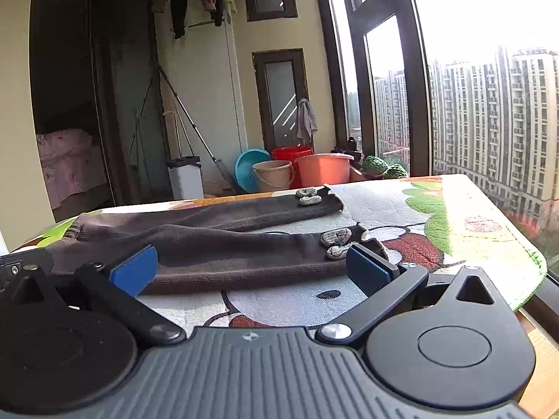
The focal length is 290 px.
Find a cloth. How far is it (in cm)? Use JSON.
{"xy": [304, 119], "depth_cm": 234.8}
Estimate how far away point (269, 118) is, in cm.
245.6
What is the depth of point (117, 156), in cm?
162.2
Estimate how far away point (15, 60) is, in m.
0.694
